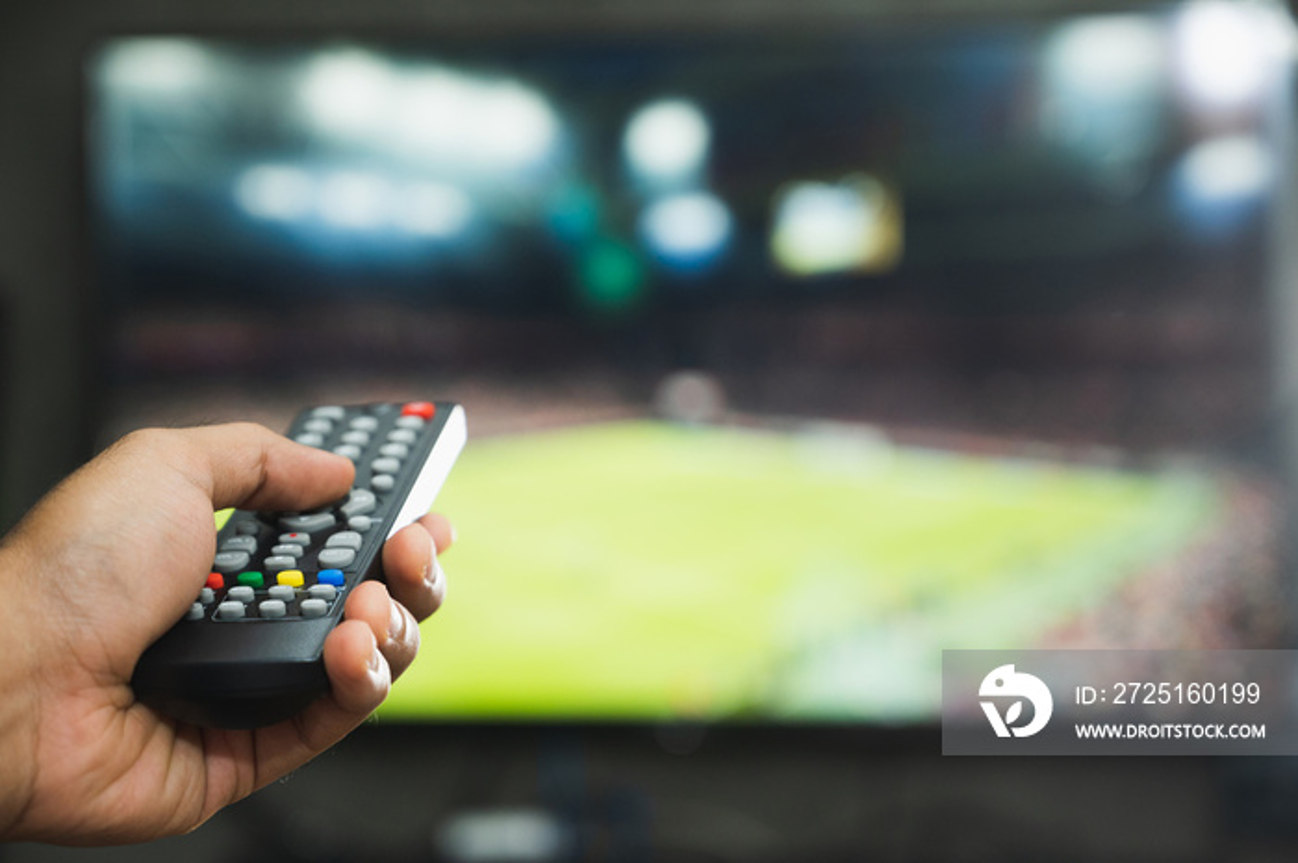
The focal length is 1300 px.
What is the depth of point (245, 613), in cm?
44.0
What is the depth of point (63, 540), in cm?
43.8
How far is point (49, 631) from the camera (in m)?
0.433
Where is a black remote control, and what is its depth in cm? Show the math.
Pixel: (299, 572)
Edges: (180, 717), (432, 405)
Apparent size = √((432 − 180)² + (717 − 405)²) = 401 px
Real size ≈ 14.0 cm
Depth = focal length × real size / apparent size = 1300 × 14.0 / 401 = 45.4 cm
